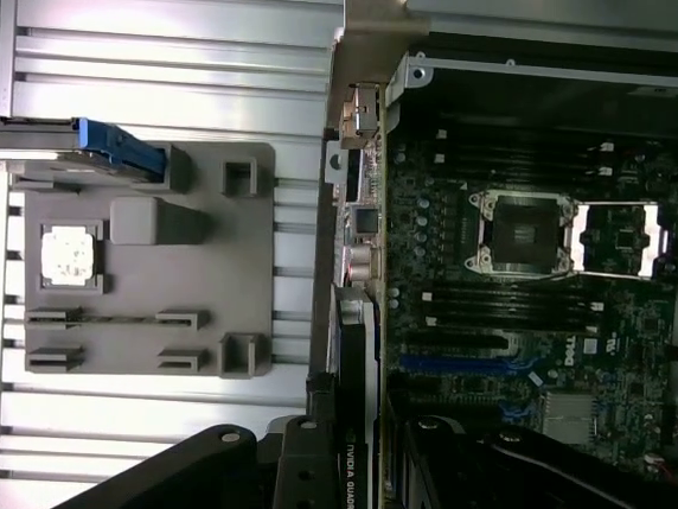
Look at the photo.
Operator: Which is nearer to us in this shot, the point at <515, 366> or the gpu at <352, 357>?
A) the gpu at <352, 357>
B) the point at <515, 366>
Robot: A)
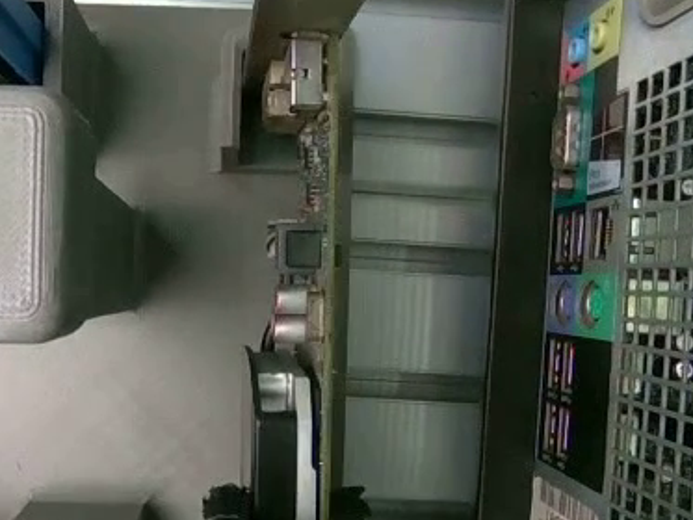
Operator: Which is nearer to us in this shot, the grey holder tray at <143, 416> or the gpu at <303, 275>?
A) the grey holder tray
B) the gpu
Robot: B)
